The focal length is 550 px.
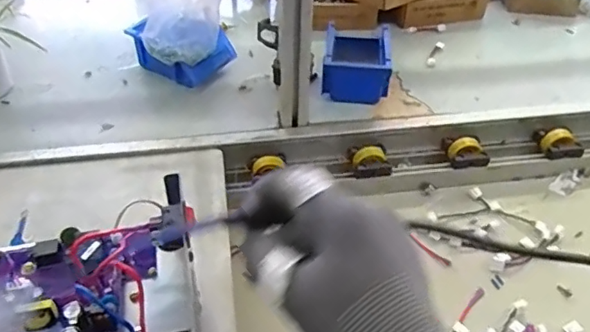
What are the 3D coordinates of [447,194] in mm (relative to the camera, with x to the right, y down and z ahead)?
(224, 40, 823)

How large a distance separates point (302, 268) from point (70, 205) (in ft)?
1.72

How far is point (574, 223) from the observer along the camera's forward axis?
784mm

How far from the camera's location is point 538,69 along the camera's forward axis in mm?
955

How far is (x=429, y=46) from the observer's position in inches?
38.03

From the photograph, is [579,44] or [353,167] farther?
[579,44]

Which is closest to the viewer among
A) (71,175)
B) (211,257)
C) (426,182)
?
(211,257)

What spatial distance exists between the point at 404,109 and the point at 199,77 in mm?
332

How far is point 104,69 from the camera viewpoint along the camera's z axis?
94.0cm

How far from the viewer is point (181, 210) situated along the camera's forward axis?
0.46 metres

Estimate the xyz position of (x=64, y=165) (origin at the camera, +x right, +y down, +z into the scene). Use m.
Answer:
(-0.325, -0.002, 0.762)

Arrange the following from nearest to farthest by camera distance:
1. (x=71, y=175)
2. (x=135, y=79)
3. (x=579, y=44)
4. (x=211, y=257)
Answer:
(x=211, y=257) → (x=71, y=175) → (x=135, y=79) → (x=579, y=44)

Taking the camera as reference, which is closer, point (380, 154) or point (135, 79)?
point (380, 154)

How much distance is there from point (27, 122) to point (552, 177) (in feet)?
2.73

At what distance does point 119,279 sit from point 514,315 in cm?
47.0

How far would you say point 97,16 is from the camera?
1.09m

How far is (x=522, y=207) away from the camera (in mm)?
796

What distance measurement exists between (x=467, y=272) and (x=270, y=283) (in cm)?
51.0

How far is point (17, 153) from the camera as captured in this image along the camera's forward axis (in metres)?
0.76

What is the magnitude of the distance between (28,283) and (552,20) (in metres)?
1.01

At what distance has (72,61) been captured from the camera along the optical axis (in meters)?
0.91

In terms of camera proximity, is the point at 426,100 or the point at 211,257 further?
the point at 426,100

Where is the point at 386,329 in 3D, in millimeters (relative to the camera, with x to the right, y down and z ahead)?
(42, 75, 265)
